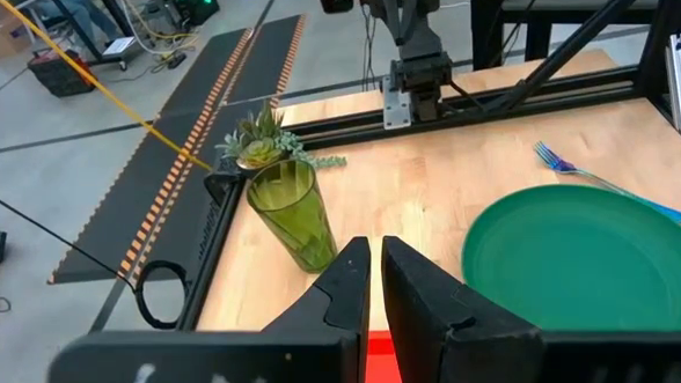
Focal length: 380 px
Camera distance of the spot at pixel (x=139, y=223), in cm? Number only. 206.3
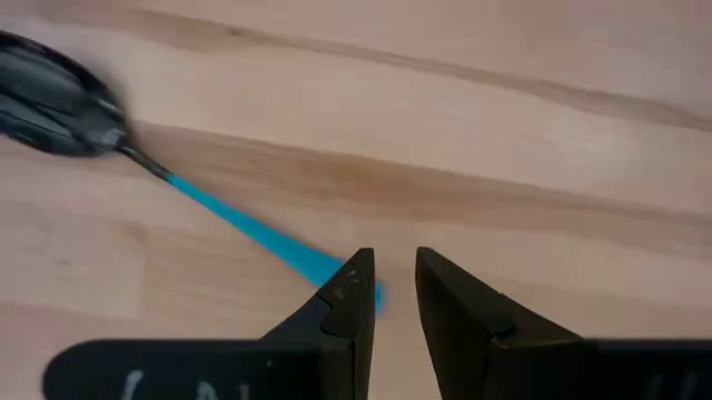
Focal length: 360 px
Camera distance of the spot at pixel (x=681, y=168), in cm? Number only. 18.5
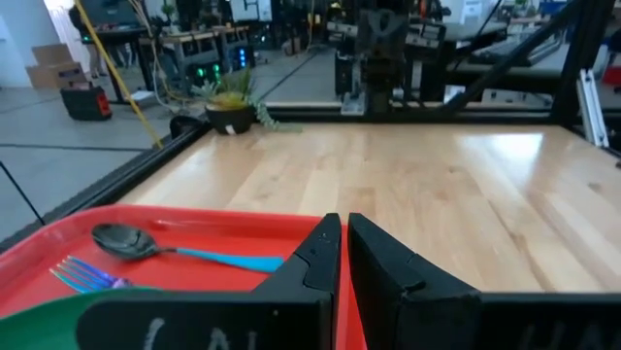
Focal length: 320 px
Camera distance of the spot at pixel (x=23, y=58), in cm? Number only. 474.9
